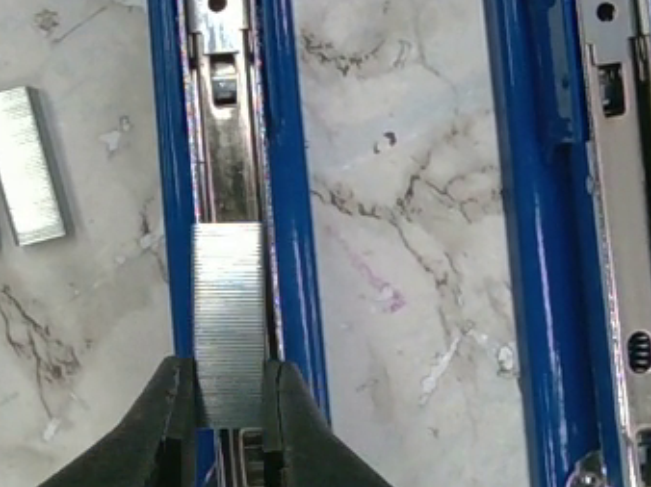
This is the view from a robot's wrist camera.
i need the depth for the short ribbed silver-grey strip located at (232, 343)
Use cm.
15 centimeters.
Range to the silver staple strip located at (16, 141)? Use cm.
19 centimeters.
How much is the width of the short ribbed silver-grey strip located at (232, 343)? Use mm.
12 millimeters.
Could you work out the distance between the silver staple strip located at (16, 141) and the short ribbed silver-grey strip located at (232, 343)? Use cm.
8 centimeters.
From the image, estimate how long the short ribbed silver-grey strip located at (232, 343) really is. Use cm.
4 centimeters.
